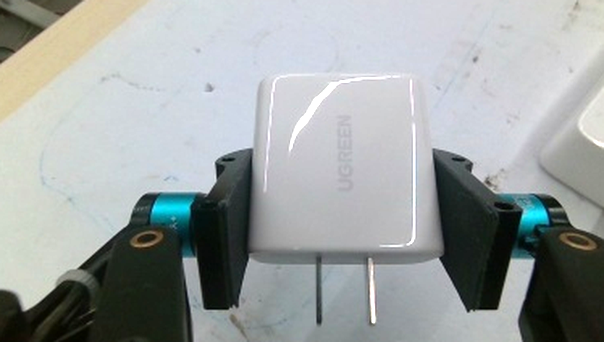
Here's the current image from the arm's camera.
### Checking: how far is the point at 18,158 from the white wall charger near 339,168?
0.204 m

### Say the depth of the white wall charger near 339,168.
0.083 m

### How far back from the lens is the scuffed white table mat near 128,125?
0.201 m

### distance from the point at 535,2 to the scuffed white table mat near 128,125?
0.253 m

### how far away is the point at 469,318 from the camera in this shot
0.137 m

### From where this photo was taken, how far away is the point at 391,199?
0.081 m

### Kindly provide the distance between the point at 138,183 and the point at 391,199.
0.147 m

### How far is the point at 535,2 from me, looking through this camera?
0.210 m

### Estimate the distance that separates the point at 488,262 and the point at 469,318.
0.086 m

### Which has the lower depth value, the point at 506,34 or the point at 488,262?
the point at 488,262

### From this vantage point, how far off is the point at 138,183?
0.183 m

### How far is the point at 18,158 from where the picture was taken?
0.199 m

